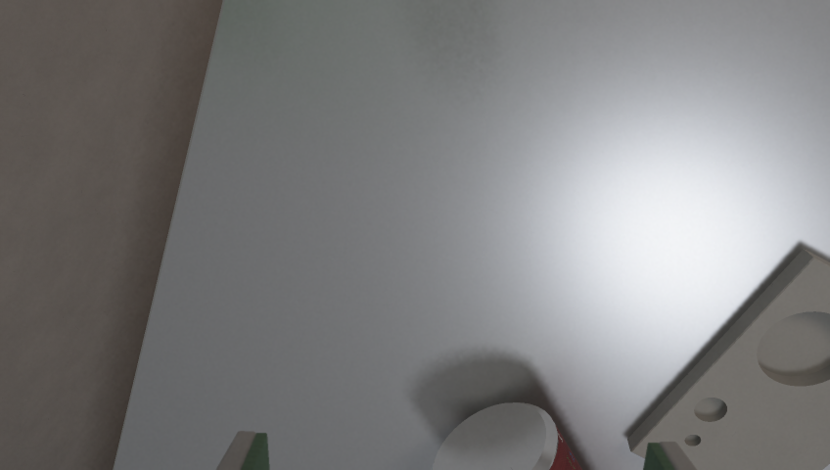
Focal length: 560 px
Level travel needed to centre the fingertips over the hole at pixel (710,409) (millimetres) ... 159 mm
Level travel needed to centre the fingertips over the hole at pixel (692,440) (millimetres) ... 170 mm
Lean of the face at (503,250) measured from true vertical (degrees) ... 90°
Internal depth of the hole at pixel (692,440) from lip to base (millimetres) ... 4 mm
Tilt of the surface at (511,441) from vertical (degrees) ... 0°
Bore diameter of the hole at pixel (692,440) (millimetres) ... 8 mm
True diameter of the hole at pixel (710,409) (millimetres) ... 16 mm
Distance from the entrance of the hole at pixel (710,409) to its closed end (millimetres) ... 4 mm
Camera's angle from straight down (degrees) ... 25°
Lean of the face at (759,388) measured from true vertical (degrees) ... 90°
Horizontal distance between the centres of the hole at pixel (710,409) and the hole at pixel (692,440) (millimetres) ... 22 mm
